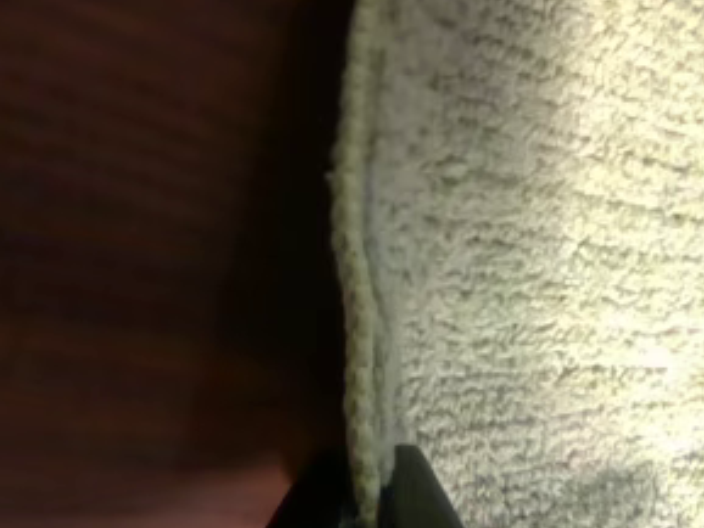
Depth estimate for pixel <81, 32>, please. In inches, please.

I'd say 2.6 in.

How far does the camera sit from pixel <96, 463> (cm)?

Looks like 8.6 cm.

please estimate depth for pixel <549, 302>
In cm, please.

It's roughly 11.7 cm from the lens.

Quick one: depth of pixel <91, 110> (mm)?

That's 70 mm.

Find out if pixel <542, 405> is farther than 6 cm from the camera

Yes

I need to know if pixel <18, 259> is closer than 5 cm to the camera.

No

